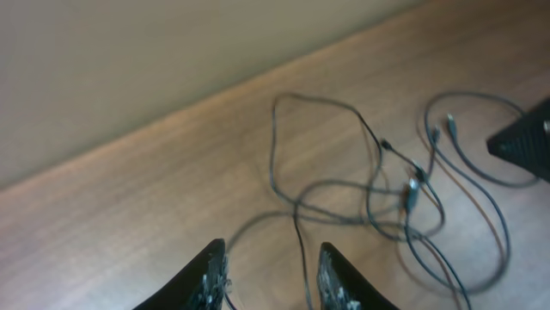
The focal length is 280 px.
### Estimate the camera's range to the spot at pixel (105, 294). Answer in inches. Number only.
12.9

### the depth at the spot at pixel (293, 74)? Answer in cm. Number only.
48.5

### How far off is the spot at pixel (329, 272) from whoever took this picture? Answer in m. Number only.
0.076

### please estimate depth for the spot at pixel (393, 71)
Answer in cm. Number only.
48.9

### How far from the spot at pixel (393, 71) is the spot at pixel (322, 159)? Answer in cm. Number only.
22.3

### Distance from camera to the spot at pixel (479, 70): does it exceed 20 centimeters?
Yes.

